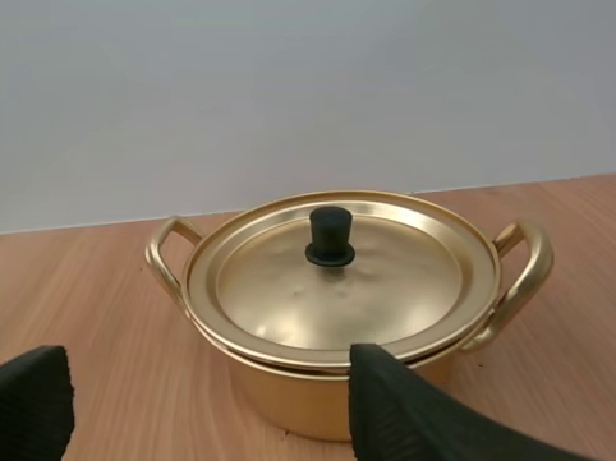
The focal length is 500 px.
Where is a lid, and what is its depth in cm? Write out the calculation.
Position in the image: (311, 275)
Edge pixels: (185, 280), (499, 280)
Span in pixels = 499 − 185 = 314 px
True span ≈ 16.1 cm
Distance = focal length × true span ÷ span in pixels = 500 × 16.1 ÷ 314 = 25.6 cm
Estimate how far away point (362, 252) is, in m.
0.272
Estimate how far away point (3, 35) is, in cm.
41.5
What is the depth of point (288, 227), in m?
0.320
